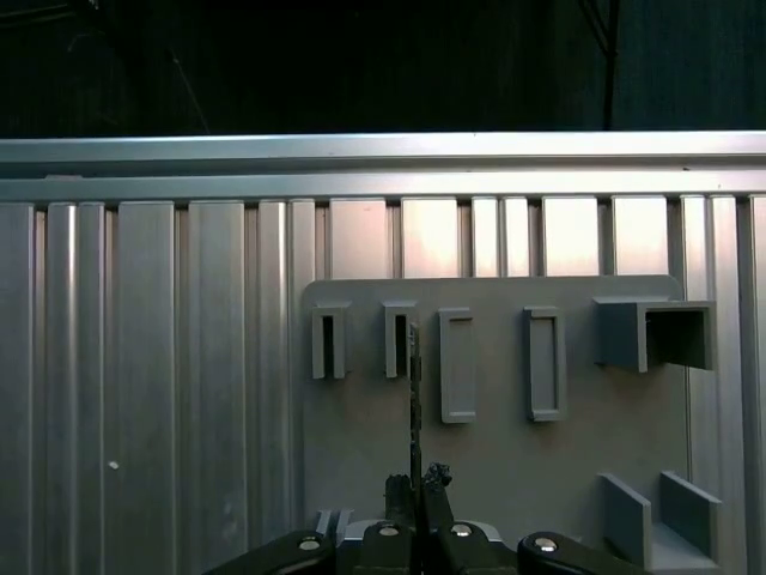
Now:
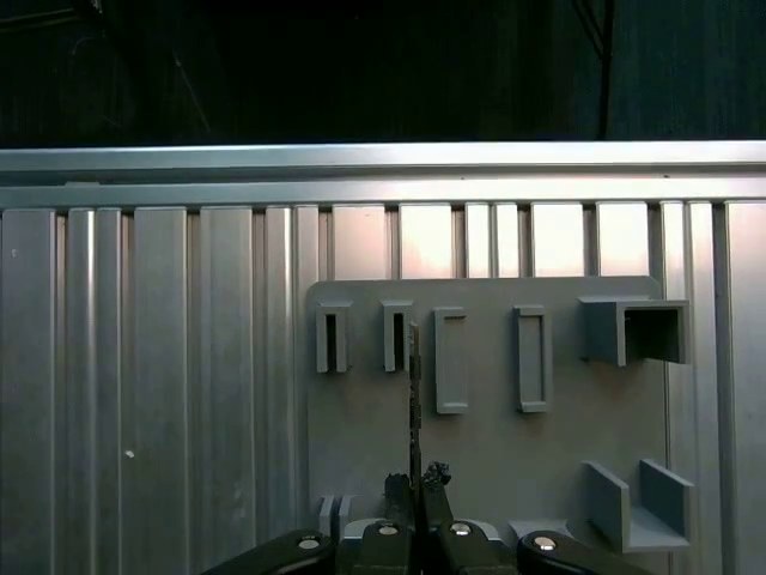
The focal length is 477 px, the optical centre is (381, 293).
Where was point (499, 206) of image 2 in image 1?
[508, 200]
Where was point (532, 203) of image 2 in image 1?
[543, 197]
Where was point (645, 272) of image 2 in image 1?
[665, 271]
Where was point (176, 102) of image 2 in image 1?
[174, 100]
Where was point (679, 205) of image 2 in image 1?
[700, 199]
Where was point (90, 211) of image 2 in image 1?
[71, 206]
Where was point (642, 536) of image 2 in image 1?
[665, 556]
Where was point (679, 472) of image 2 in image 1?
[702, 486]
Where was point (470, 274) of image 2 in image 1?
[478, 273]
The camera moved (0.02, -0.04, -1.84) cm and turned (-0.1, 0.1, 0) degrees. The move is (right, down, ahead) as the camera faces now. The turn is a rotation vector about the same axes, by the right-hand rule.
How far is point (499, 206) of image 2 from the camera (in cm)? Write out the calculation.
Same point in image 1: (508, 200)
Lens distortion: small
Without the rotation = (508, 200) rotated by (0.1, -0.1, 0) degrees = (507, 199)
Shift in x = 507 - 499 = 8 px, too small to triangulate
Depth by eye ≈ 28.3 cm
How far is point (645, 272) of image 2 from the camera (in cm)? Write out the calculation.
Same point in image 1: (665, 271)
Lens distortion: small
Without the rotation = (665, 271) rotated by (0.1, -0.1, 0) degrees = (664, 270)
Shift in x = 664 - 645 = 19 px
Pixels from centre = 664 - 381 = 283 px
Depth = (focal length · move right - pixels from centre · move ahead) / shift = (477 · 0.02 - 283 · (-1.84)) / 19 = (9.54 - (-520.72)) / 19 = 530.26 / 19 = 27.9 cm
